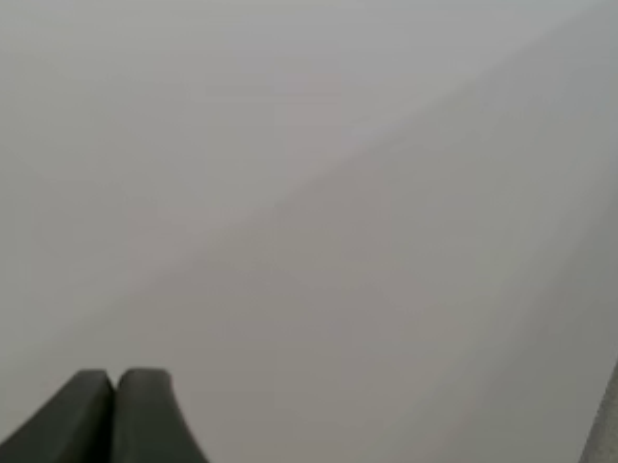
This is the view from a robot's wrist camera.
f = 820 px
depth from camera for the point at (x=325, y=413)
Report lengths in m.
I'd say 0.453 metres.
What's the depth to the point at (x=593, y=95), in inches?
Its depth is about 15.4 inches.
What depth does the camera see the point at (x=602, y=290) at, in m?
The depth is 0.450 metres.
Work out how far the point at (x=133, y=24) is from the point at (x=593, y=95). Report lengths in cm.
It's about 21.6 centimetres.
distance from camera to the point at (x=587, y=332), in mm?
Its depth is about 462 millimetres.
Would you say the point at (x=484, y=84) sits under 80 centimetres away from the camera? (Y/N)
Y.
